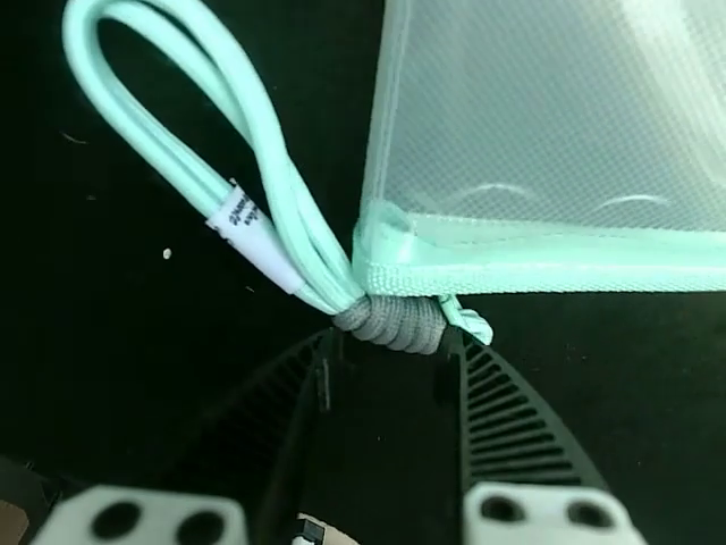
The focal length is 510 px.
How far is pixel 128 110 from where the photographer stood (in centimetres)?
12.3

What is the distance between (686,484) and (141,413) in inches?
8.66

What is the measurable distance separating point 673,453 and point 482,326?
0.344 feet

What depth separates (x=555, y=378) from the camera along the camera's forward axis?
17.8cm

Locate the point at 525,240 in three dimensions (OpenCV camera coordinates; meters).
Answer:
(0.042, -0.009, 0.144)

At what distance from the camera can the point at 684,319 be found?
16.1 cm

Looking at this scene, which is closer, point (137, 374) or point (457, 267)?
point (457, 267)

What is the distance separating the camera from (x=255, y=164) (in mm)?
136

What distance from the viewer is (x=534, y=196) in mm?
141

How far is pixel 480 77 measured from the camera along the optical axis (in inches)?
4.82

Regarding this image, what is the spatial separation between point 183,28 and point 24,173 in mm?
64

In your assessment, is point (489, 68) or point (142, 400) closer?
point (489, 68)

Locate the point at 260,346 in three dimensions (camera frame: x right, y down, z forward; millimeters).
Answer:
(-39, 25, 174)

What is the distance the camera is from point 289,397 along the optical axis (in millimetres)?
108

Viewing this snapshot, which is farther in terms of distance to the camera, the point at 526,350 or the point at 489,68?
the point at 526,350

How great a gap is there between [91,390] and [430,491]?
0.14 m

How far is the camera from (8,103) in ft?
0.42

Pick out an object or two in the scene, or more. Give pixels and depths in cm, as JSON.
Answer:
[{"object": "grey knot", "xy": [391, 324], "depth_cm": 15.0}]
